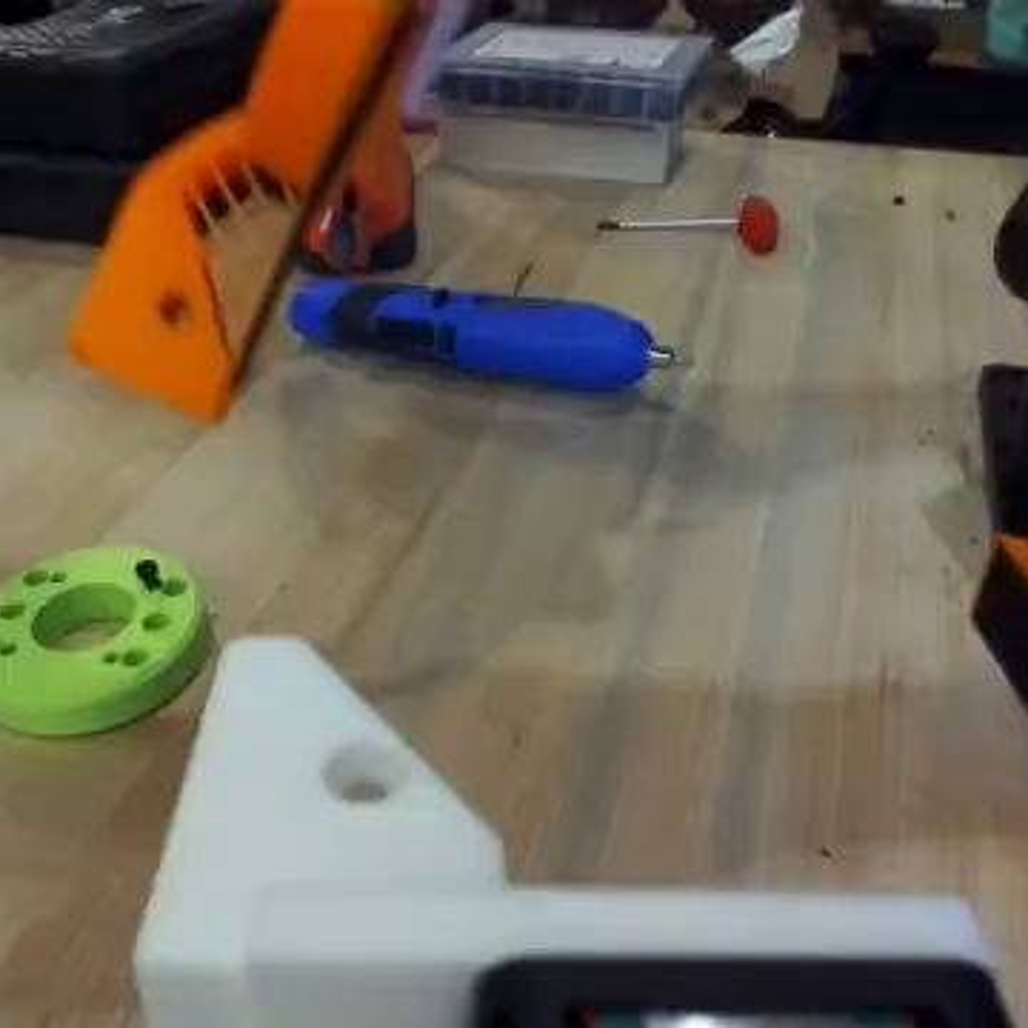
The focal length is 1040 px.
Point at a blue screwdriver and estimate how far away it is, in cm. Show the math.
Location: (563, 344)
Edge pixels: (478, 373), (489, 294)
Apparent size = √((489 - 478)² + (373 - 294)²) = 80 px
Real size ≈ 4.2 cm
Depth = focal length · real size / apparent size = 1040 · 4.2 / 80 = 54.6 cm
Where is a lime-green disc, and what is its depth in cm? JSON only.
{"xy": [87, 641], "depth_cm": 40.9}
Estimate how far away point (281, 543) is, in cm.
46.1
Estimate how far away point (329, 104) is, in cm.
23.6
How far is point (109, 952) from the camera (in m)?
0.307
